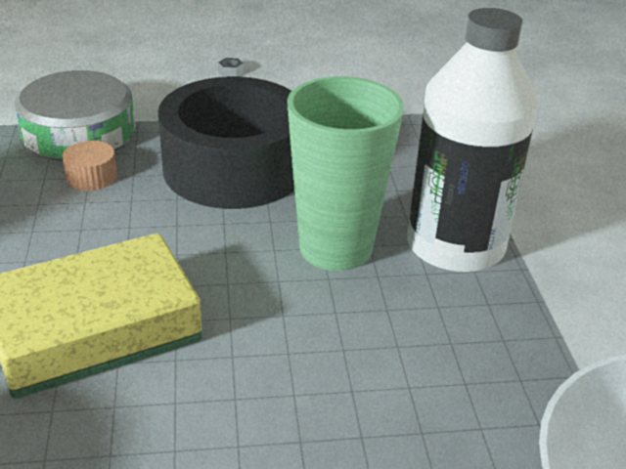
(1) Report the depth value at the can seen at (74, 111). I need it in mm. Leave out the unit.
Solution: 610
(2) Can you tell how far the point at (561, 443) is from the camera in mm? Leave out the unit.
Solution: 404
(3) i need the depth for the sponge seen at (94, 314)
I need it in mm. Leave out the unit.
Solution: 448
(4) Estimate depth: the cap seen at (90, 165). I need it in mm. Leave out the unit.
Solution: 583
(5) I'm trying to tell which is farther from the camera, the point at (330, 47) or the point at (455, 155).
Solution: point at (330, 47)
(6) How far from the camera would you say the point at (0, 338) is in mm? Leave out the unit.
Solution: 431
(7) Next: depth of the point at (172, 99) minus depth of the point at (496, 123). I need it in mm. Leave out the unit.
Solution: 130
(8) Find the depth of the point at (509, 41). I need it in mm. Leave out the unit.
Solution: 464
